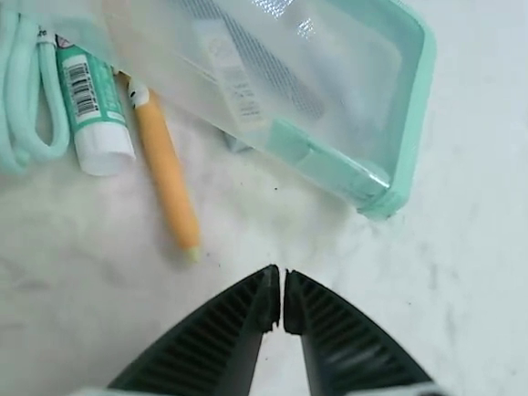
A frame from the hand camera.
Does dragging the pouch leftward take it away from the middle of the image? -> no
If this photo were printed on thin paper and viewed from the front, which side would the pouch be on, right or left? -> right
